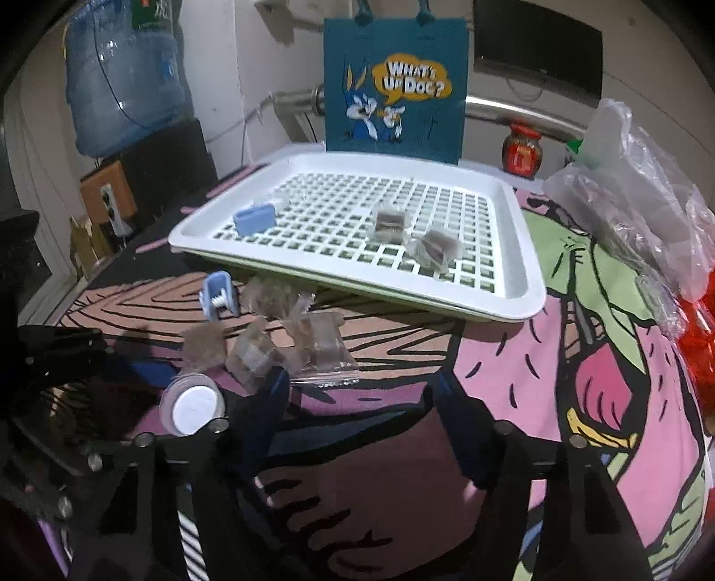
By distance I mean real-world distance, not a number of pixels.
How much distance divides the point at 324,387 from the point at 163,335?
0.14 metres

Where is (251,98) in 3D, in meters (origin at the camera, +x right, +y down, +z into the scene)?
(-0.233, -0.433, 0.440)

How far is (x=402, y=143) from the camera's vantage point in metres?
0.44

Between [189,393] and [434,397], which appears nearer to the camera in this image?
[434,397]

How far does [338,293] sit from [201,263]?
0.15m

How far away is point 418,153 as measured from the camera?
440mm

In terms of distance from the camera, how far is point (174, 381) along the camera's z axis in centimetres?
13.6

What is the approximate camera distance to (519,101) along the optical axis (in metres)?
1.03

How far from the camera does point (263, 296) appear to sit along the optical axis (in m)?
0.18

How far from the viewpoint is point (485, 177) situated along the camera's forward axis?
30.1cm

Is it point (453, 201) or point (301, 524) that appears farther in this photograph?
point (453, 201)

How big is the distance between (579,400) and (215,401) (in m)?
0.22

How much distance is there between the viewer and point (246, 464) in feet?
0.22

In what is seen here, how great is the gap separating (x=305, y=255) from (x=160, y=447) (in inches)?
5.41

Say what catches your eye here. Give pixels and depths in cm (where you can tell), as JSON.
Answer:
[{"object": "desk", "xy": [581, 357], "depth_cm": 14.6}, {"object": "dark wall screen", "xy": [536, 48]}, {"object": "red-lidded jar", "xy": [521, 151], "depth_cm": 39.2}, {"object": "teal tote bag", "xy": [393, 84], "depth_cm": 37.6}, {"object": "blue water bottle", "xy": [120, 75]}, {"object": "white slotted tray", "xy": [514, 250], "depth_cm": 19.7}]

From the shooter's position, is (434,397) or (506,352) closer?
(434,397)

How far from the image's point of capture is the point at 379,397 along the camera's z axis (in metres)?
0.14

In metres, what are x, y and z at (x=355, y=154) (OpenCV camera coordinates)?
(-0.006, -0.206, 0.352)
